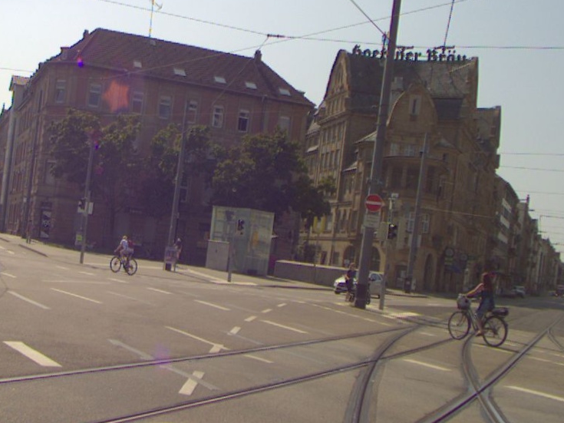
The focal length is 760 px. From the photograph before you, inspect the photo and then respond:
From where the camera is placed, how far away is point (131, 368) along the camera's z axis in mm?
8619

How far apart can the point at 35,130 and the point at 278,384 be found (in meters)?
69.1

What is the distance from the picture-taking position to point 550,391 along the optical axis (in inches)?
492

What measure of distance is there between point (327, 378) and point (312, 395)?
62.2 inches

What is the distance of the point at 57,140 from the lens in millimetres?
56725

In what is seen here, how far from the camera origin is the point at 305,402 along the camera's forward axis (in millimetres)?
8227

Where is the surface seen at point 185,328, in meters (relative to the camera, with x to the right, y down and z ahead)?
(-1.71, 2.00, 13.42)

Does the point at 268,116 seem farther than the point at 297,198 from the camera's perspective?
Yes

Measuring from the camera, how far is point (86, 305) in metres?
14.5

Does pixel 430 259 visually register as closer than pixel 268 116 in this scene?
No

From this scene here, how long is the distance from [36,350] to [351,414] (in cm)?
369

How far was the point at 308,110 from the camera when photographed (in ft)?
244

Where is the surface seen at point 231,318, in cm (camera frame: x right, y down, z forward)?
(-112, 226, 1678)

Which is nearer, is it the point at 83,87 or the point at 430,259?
the point at 83,87

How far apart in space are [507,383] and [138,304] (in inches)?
292

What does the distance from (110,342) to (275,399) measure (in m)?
3.20

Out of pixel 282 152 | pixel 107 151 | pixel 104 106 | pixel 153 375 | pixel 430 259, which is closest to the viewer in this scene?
pixel 153 375

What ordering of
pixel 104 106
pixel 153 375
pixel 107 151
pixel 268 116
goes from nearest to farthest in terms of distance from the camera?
pixel 153 375 → pixel 107 151 → pixel 104 106 → pixel 268 116

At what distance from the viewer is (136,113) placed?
6746 cm

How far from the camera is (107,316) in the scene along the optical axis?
1306 centimetres

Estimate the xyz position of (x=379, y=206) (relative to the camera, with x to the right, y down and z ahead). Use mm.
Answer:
(3231, -149, 27840)

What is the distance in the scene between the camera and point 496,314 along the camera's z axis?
65.2 ft

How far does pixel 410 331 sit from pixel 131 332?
465 inches
